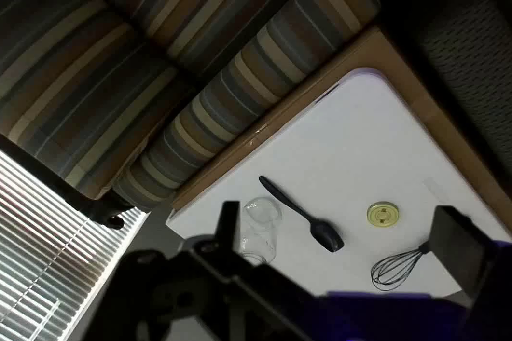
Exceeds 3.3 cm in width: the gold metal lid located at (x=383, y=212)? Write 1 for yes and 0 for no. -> 1
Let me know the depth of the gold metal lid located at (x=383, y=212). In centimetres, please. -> roughly 76.8 cm
